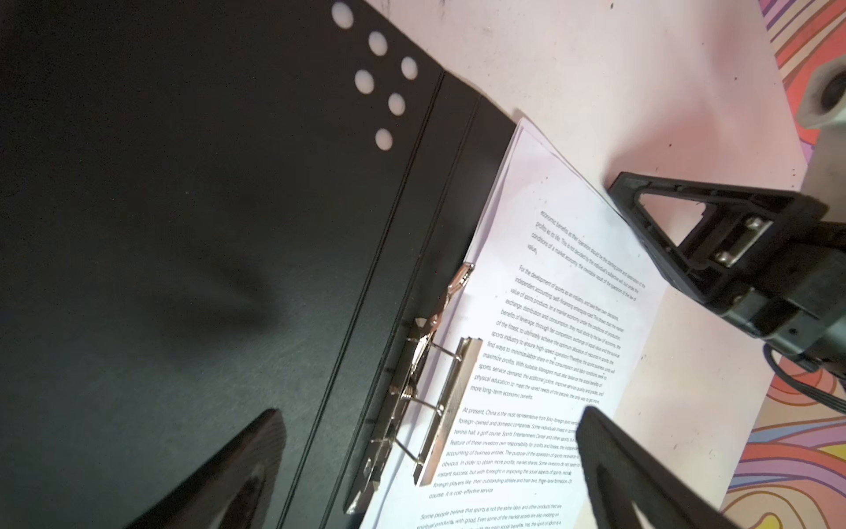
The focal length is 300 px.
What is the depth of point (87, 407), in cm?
9.6
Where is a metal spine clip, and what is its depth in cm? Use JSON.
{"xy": [418, 342], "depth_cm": 14.3}
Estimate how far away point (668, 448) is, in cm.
34.9
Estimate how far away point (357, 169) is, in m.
0.121
